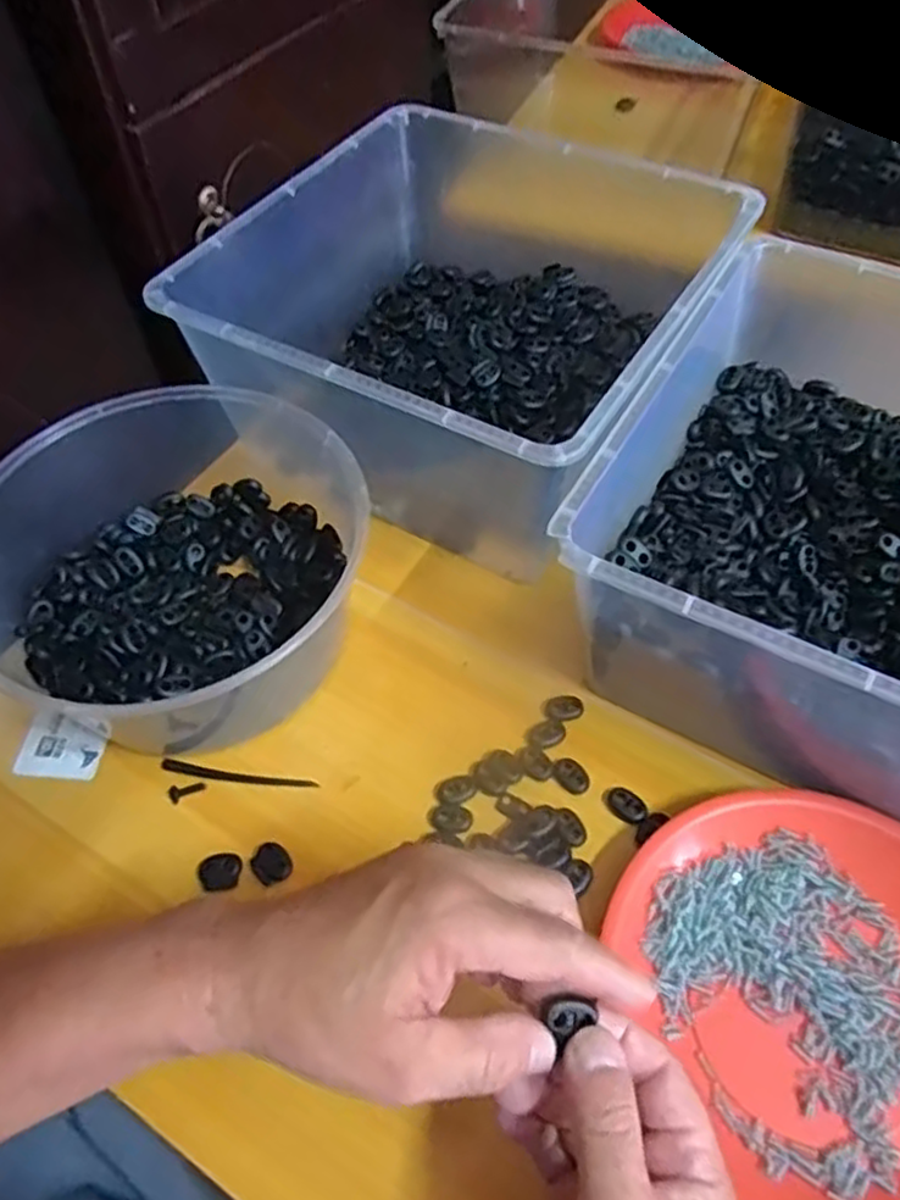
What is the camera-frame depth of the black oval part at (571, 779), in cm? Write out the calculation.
Edges: (554, 762), (587, 790)
True size across the view ~ 2.4 cm
Size in pixels = sqrt((587 - 554)**2 + (790 - 762)**2) = 43 px
Focal length ~ 820 px
Depth = focal length * true size / size in pixels = 820 * 2.4 / 43 = 45.8 cm
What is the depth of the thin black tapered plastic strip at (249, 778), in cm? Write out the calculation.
Edges: (161, 764), (316, 788)
True size across the view ~ 9.0 cm
Size in pixels = sqrt((316 - 161)**2 + (788 - 764)**2) = 157 px
Depth = focal length * true size / size in pixels = 820 * 9.0 / 157 = 47.0 cm
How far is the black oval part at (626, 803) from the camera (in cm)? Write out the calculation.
Edges: (608, 790), (643, 820)
True size across the view ~ 2.5 cm
Size in pixels = sqrt((643 - 608)**2 + (820 - 790)**2) = 46 px
Depth = focal length * true size / size in pixels = 820 * 2.5 / 46 = 44.6 cm
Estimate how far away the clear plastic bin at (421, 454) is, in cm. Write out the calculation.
Edges: (144, 297), (554, 551)
True size across the view ~ 34.1 cm
Size in pixels = sqrt((554 - 144)**2 + (551 - 297)**2) = 482 px
Depth = focal length * true size / size in pixels = 820 * 34.1 / 482 = 58.0 cm
